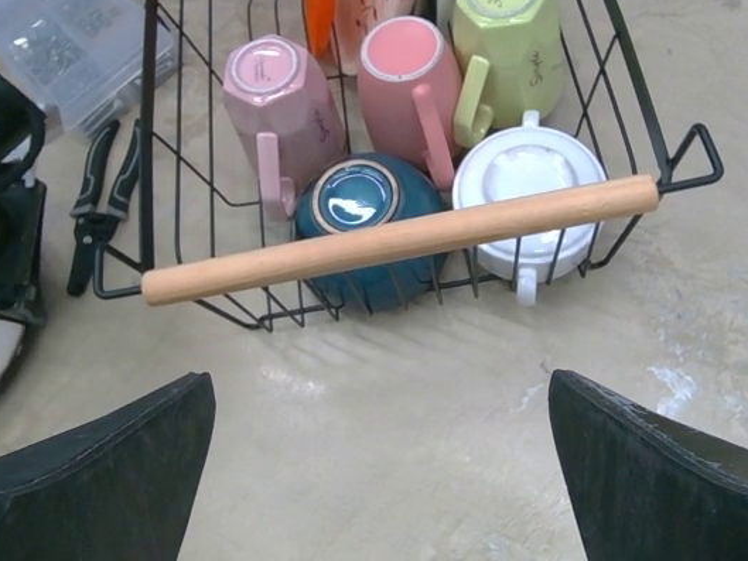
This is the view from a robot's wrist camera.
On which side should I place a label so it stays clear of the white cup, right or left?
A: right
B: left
B

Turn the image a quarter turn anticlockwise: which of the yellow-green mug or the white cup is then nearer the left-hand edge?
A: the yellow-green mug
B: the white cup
A

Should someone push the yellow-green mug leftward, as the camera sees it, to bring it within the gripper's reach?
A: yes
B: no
A

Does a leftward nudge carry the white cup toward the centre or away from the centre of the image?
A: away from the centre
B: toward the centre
B

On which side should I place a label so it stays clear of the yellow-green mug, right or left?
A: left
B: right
A

